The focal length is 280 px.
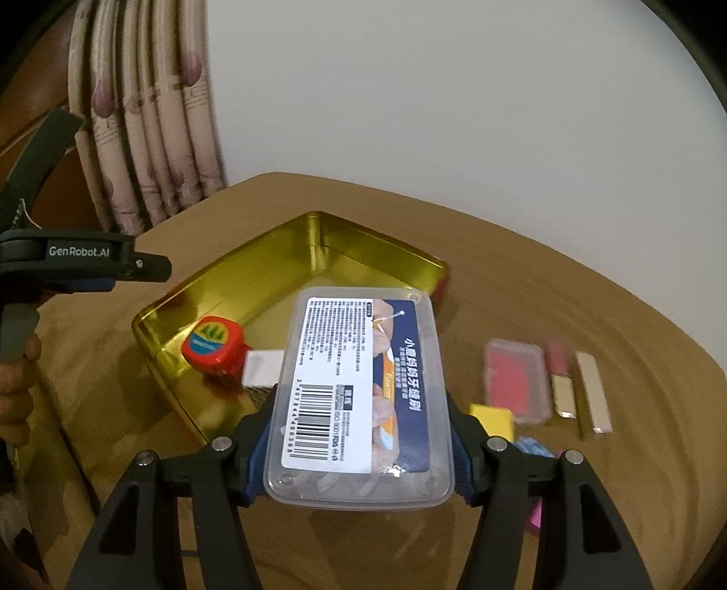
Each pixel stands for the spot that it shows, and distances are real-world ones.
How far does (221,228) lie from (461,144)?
43.4 centimetres

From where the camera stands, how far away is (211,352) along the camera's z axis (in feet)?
0.63

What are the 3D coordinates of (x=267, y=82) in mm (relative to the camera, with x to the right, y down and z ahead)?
(-231, -556, 485)

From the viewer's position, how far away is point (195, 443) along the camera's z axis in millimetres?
179

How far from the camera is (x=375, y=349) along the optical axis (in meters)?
0.09

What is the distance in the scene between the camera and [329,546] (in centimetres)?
13.5

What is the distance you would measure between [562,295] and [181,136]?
39.95 inches

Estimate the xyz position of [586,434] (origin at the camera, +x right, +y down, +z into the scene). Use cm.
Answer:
(20.8, 11.6, 17.4)

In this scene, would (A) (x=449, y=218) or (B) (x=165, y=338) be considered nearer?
(B) (x=165, y=338)

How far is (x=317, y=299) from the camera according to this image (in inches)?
4.20

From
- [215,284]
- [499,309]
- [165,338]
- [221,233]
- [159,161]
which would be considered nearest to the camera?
[165,338]

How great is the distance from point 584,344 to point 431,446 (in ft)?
0.99

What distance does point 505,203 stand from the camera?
40.3 centimetres

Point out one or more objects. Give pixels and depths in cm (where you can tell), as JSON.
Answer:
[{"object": "red tape measure", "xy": [214, 345], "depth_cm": 19.7}, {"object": "open gold tin", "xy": [318, 254], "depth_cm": 34.6}, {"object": "pink clear case", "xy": [516, 381]}, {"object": "yellow block", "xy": [493, 420], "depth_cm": 16.7}, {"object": "clear plastic box", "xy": [359, 400]}, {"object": "beige bar", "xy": [593, 395], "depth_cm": 18.1}]

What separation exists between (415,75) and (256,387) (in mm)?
509

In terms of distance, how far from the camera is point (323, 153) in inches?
21.66

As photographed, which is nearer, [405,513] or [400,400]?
[400,400]

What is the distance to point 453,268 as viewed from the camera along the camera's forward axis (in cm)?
34.7
